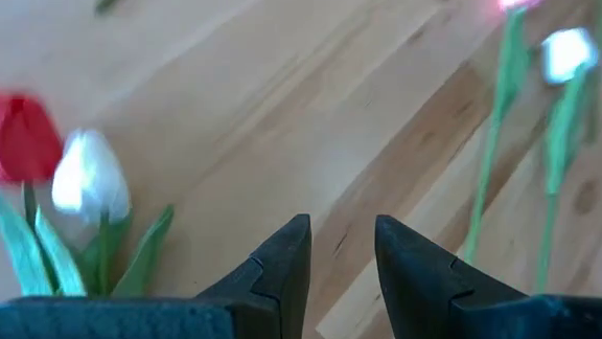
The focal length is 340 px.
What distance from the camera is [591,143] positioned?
27.6 centimetres

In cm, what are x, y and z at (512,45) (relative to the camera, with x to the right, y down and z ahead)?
(16.3, -9.5, 25.3)

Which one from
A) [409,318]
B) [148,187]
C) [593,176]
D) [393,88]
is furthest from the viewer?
[593,176]

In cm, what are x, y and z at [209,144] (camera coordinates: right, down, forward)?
(-5.4, -1.5, 20.4)

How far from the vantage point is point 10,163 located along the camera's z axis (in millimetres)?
156

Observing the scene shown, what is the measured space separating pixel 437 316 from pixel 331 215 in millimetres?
149

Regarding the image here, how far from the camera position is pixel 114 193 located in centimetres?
16.3

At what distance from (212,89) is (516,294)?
19.2 centimetres

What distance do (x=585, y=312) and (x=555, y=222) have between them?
0.907 ft

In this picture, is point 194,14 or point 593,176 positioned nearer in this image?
point 194,14

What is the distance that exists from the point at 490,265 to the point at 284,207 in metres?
0.15

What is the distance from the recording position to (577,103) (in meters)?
0.25

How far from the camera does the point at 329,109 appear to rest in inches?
8.90

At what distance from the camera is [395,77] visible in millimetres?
243

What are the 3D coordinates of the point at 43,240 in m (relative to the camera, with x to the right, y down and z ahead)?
(-0.115, 0.032, 0.155)

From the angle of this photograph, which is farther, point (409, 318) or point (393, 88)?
point (393, 88)

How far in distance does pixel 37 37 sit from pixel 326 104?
169 mm

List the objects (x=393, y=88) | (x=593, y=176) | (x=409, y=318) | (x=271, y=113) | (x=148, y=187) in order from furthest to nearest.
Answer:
(x=593, y=176)
(x=393, y=88)
(x=271, y=113)
(x=148, y=187)
(x=409, y=318)

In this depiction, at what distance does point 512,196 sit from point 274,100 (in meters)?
0.19

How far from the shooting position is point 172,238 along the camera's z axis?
0.19 m

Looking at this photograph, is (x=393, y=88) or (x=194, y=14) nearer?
(x=194, y=14)

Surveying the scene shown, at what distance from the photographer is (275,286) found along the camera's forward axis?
0.06 metres

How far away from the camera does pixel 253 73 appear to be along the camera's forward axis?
218 mm
